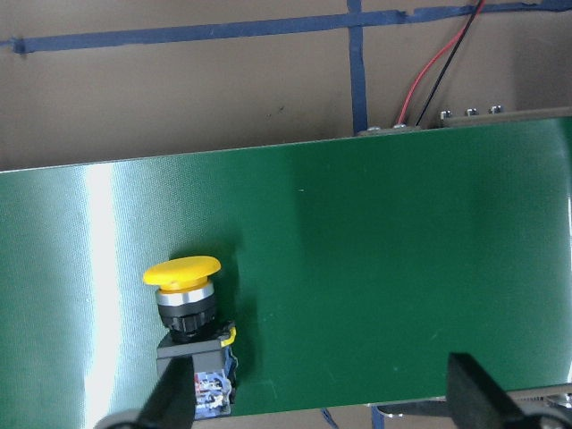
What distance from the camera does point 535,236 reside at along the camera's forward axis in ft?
0.763

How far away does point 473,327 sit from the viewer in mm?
235

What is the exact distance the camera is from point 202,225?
231 millimetres

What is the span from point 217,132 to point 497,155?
0.180 metres

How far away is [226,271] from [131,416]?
0.327 feet

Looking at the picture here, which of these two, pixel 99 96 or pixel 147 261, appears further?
pixel 99 96

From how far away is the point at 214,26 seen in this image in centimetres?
29.1

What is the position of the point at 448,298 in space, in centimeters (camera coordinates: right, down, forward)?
(9.0, 4.8, 23.4)

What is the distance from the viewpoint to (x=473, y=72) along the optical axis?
0.293 metres

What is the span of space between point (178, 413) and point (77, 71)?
10.20 inches

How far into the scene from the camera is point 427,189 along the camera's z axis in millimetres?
230

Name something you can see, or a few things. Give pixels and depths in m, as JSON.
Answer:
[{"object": "yellow button", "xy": [192, 332], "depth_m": 0.216}]

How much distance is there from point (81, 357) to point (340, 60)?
251 mm

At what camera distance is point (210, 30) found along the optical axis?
29.1cm

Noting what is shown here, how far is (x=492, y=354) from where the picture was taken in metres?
0.235

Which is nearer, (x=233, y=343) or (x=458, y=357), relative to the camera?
(x=458, y=357)

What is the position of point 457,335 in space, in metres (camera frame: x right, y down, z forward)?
(0.096, 0.069, 0.235)

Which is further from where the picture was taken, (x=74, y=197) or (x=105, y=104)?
(x=105, y=104)
